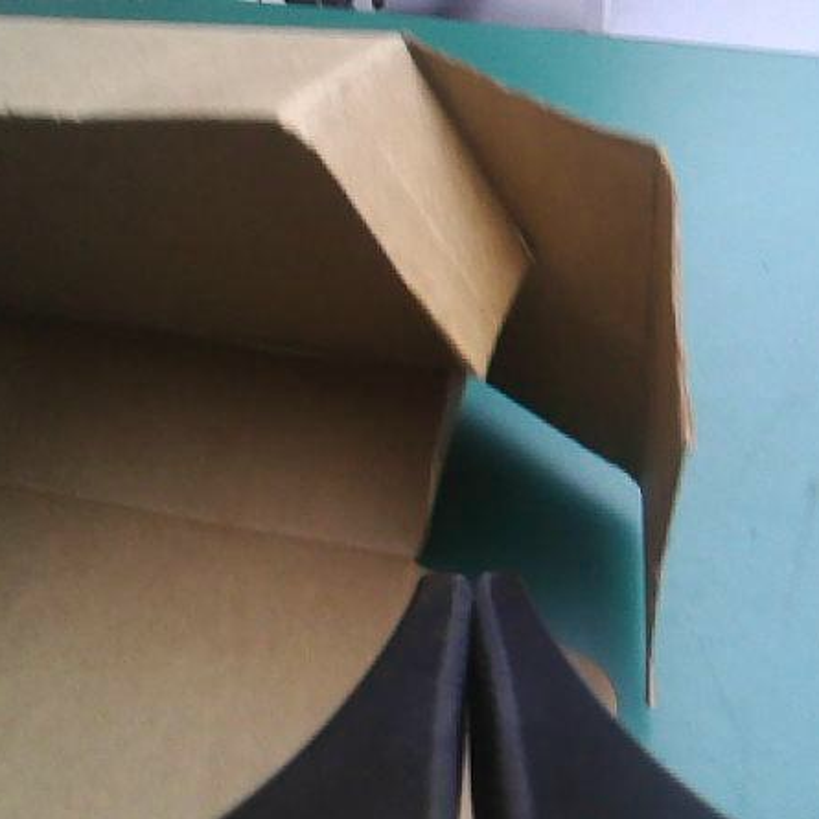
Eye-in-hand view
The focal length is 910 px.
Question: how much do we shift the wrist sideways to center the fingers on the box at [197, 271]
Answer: left by 114 mm

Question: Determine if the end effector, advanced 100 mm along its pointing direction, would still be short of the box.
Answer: yes

